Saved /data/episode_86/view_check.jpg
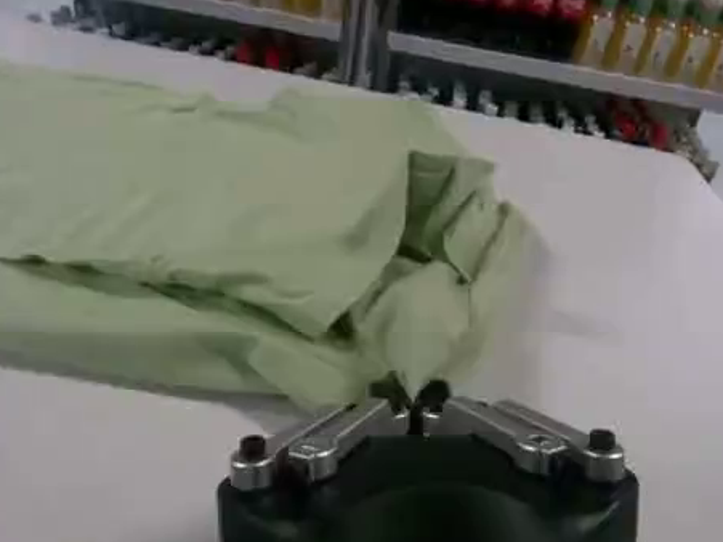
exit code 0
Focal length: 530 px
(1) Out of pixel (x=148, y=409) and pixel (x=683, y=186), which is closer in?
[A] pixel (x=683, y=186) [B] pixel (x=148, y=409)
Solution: B
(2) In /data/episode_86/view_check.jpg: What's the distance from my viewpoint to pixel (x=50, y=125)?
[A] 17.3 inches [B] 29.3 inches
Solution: A
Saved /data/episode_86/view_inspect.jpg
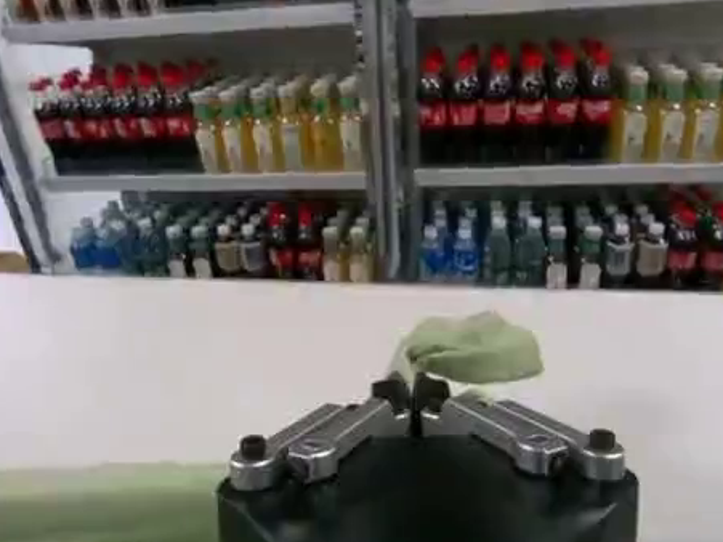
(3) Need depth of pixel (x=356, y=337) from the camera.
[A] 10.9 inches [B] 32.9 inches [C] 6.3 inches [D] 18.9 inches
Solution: D
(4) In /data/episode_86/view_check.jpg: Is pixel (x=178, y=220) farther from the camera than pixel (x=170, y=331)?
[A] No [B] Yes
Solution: B
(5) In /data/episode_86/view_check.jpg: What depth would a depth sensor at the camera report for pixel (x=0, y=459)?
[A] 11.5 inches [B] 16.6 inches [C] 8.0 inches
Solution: C
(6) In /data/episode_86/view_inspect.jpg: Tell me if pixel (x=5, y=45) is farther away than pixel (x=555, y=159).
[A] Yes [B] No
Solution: A
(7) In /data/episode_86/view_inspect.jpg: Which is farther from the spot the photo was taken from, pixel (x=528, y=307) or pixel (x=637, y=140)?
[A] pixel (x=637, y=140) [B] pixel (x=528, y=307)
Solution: A
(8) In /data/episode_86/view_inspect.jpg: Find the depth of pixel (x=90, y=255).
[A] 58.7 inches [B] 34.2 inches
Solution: A
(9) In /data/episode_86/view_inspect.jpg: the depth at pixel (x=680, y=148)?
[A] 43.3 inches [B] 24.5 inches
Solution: A
